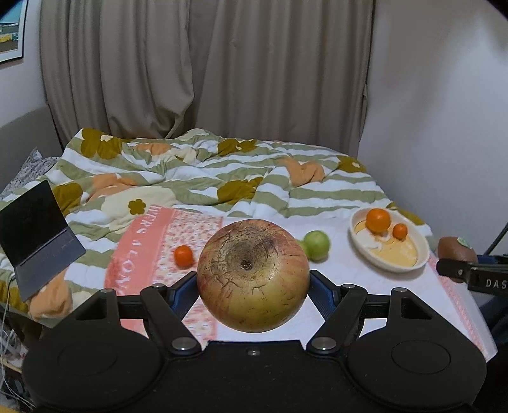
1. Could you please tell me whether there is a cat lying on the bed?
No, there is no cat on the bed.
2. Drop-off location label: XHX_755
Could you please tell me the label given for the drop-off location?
The label is XHX_755.
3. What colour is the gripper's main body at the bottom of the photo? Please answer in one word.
Black
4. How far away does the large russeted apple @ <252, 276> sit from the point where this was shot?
121 mm or so.
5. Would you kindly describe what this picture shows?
A black gripper holds a large, round, yellowish-red fruit in front of a bed with a patterned cover, where there are other fruits, a plate and a dark-screened device.
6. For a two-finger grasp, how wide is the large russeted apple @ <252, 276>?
About 64 mm across.
